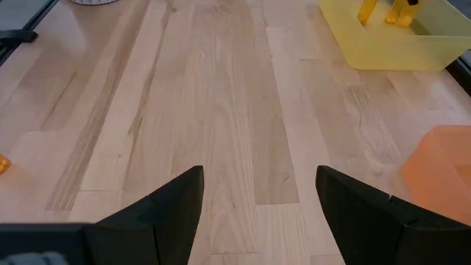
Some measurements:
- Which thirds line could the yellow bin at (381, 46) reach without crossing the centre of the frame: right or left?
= right
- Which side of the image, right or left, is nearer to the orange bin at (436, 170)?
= right
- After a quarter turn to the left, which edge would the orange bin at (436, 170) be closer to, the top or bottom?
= top
